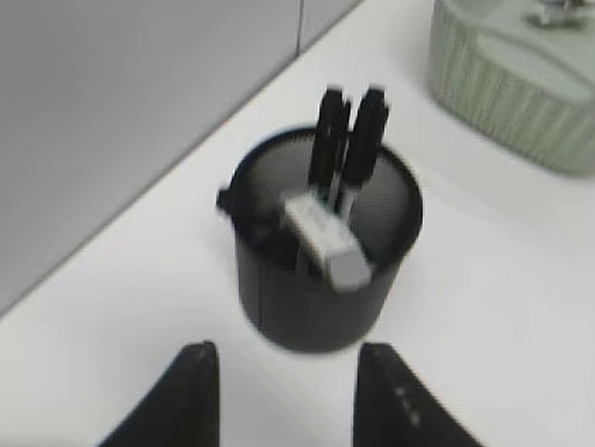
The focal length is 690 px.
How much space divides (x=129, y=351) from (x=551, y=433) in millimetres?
214

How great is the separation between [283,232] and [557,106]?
0.566 feet

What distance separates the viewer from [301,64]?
1.527 feet

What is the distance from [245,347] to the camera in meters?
0.363

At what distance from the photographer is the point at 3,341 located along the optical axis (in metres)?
0.359

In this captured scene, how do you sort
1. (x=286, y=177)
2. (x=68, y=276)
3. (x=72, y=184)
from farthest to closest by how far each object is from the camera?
(x=68, y=276) → (x=72, y=184) → (x=286, y=177)

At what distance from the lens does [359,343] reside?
367 millimetres

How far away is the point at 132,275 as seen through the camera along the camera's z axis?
0.380 meters

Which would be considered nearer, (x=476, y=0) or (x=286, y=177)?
(x=286, y=177)

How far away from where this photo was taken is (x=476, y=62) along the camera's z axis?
0.383 metres

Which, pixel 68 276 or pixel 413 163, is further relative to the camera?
pixel 413 163

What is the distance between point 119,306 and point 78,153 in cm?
8.7

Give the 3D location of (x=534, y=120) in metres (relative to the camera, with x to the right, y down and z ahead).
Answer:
(0.131, -0.057, 0.390)

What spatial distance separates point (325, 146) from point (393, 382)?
0.195 meters

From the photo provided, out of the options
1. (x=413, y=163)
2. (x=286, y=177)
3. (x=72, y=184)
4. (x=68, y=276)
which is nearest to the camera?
(x=286, y=177)

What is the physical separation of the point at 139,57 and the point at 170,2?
0.030 meters

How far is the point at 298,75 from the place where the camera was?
1.510 feet

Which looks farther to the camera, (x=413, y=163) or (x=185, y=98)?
(x=413, y=163)

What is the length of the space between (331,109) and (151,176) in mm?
160

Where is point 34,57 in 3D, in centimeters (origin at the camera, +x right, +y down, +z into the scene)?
(-10.4, -6.6, 27.2)

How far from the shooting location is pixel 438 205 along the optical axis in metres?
0.412

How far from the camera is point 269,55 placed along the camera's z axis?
43.9 cm

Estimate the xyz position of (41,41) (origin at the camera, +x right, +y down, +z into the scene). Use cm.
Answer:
(-10.1, -7.2, 27.0)
